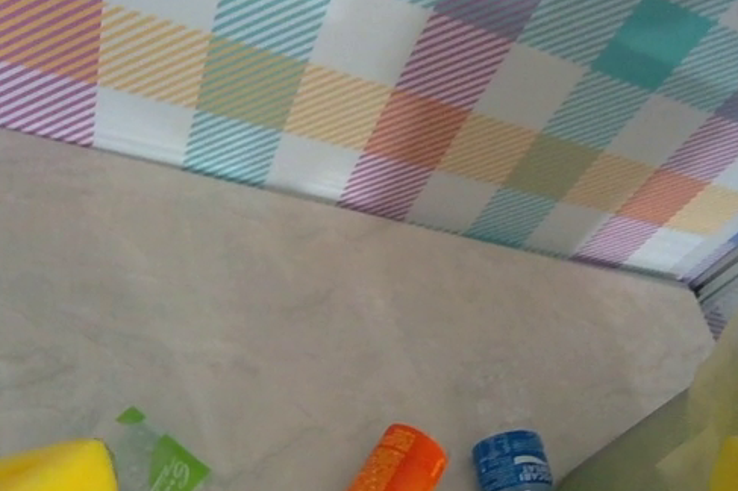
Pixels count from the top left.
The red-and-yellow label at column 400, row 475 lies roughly 39.0 cm from the fingertips.
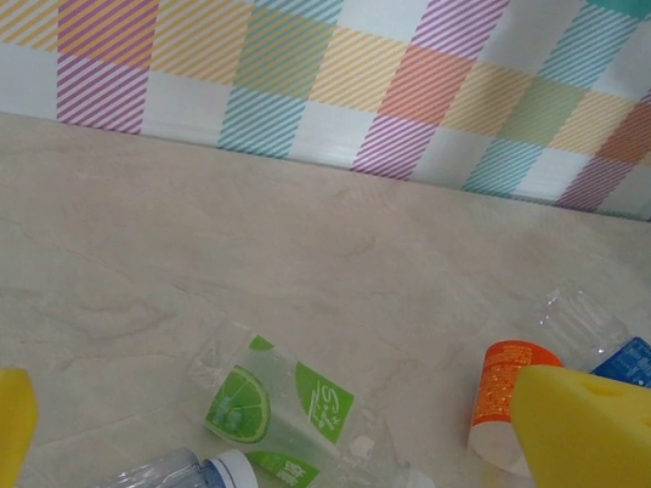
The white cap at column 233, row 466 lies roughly 19.1 cm from the fingertips.
